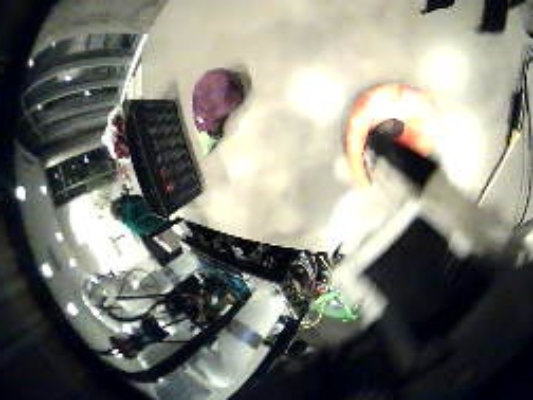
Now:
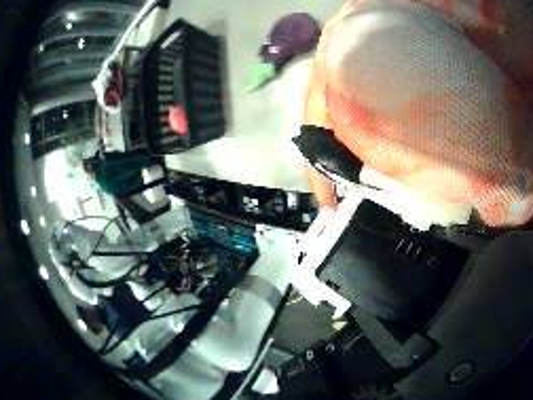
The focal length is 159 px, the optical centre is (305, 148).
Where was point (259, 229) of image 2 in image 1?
[245, 278]
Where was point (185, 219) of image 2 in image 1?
[194, 261]
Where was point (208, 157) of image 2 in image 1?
[199, 210]
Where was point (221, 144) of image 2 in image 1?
[203, 201]
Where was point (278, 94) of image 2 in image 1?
[228, 155]
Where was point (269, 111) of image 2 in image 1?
[226, 172]
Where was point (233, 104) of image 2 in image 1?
[200, 166]
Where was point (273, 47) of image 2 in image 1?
[198, 117]
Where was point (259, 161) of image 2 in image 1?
[233, 218]
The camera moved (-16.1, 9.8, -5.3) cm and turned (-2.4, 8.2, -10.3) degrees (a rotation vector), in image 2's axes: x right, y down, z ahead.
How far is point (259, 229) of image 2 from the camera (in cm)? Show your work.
Match in image 1: (245, 278)
Lens distortion: too large to triangulate
Depth ≈ 39.7 cm
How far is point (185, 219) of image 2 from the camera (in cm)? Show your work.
Match in image 1: (194, 261)
Lens distortion: too large to triangulate
Depth ≈ 49.7 cm
